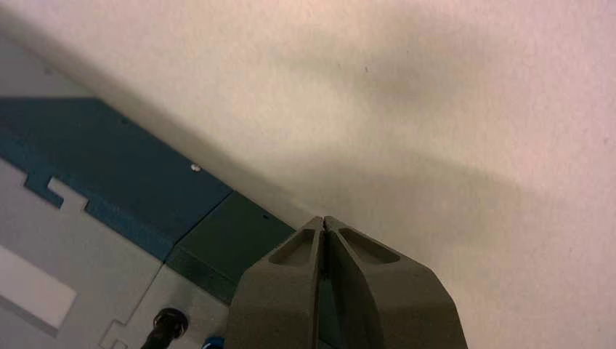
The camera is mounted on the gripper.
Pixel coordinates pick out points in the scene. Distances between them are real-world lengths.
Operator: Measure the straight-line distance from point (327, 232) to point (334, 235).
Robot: 12 millimetres
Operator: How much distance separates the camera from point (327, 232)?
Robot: 126 millimetres
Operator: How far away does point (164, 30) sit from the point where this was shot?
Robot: 175 millimetres
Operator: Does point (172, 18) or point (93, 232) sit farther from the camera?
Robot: point (172, 18)
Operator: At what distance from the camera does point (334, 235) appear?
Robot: 115 millimetres
